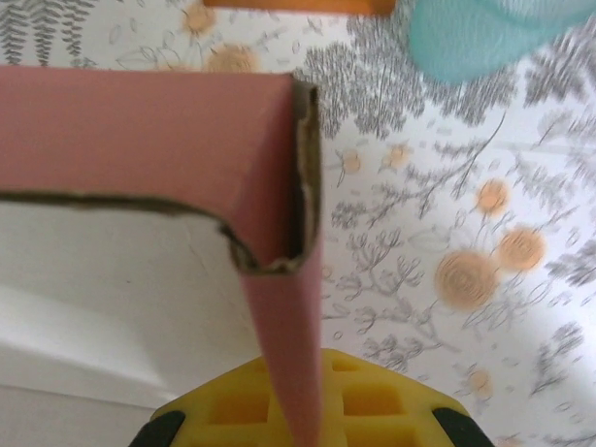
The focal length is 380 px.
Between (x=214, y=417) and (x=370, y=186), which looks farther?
(x=370, y=186)

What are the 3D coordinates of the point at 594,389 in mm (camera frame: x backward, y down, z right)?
(-240, 108, 192)

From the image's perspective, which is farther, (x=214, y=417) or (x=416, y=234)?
(x=416, y=234)

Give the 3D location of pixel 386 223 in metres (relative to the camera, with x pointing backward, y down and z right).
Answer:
(-0.242, 0.000, 0.057)

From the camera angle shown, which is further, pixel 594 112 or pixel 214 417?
pixel 594 112

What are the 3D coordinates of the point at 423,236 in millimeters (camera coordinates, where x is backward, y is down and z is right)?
(-242, 8, 81)

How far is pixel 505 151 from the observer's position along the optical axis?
9.49 inches

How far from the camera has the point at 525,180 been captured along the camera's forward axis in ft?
0.790

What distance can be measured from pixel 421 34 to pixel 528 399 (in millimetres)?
236

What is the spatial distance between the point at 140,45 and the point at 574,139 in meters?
0.287

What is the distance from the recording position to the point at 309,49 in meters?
0.243

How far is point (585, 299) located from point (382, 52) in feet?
0.679

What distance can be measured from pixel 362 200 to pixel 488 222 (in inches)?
3.26

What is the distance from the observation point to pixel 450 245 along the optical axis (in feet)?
0.793

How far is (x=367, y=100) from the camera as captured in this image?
242 mm

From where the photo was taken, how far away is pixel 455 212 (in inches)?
9.51

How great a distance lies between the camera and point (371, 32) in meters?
0.242

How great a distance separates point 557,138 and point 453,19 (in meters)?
0.127

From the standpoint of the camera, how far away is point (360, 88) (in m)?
0.242

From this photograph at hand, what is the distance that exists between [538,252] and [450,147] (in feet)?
0.290

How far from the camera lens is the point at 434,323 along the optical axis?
0.793 feet
